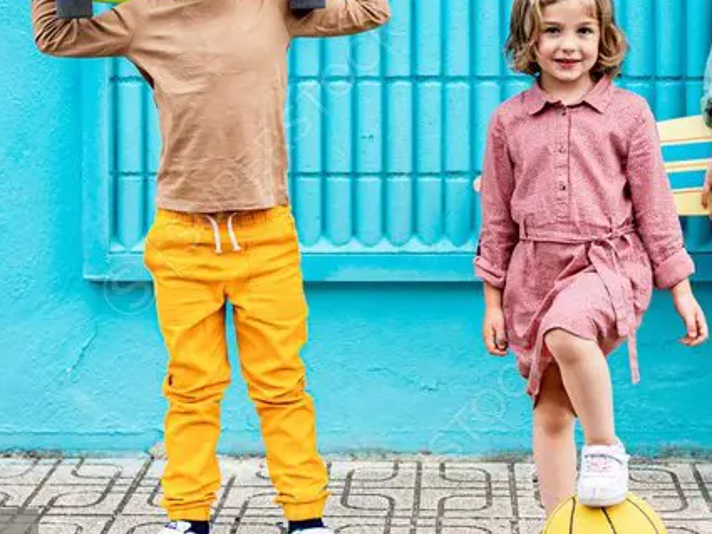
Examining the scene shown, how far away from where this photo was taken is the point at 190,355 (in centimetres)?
402

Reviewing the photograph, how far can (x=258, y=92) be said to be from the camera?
3.93 meters

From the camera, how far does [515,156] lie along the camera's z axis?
3934 mm

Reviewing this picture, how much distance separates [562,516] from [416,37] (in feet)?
6.76

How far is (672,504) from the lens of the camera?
4650 millimetres

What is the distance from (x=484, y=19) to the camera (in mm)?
5093

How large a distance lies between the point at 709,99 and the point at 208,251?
5.53 feet

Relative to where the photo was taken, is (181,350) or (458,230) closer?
(181,350)

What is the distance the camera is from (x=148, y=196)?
519 centimetres

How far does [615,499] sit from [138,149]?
91.8 inches

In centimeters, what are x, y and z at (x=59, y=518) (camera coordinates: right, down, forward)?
(-91, 77, 462)

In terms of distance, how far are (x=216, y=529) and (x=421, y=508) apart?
643 millimetres

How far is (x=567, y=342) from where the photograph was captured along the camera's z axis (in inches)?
143

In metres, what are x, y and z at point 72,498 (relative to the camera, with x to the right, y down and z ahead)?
(-0.91, 0.74, 4.83)

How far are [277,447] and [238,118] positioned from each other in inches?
35.7

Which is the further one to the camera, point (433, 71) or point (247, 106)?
point (433, 71)

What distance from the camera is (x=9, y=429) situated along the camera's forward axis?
210 inches

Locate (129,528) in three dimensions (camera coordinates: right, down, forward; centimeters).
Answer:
(-67, 78, 451)

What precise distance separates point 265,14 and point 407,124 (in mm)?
1273

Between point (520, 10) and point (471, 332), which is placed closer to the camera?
point (520, 10)

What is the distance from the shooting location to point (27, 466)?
17.1 ft
